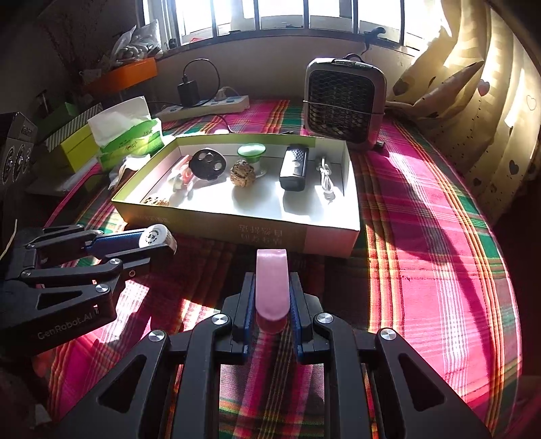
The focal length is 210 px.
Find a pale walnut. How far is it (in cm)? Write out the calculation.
Pixel: (243, 176)
Opposite edges: (234, 184), (251, 165)
Span in pixels = sqrt((251 - 234)^2 + (184 - 165)^2) = 25 px
Real span: about 2.7 cm
Depth = focal length * real span / span in pixels = 210 * 2.7 / 25 = 22.7 cm
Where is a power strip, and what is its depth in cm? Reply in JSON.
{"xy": [235, 104], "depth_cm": 41.4}
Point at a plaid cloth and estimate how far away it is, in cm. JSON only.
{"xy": [425, 272], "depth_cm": 14.4}
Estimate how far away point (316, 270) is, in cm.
15.8
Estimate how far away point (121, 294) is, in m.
0.148
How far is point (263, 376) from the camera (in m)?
0.108
